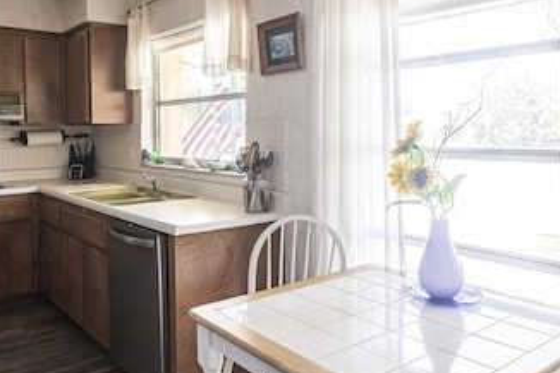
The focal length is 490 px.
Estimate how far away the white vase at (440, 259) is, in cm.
145.9
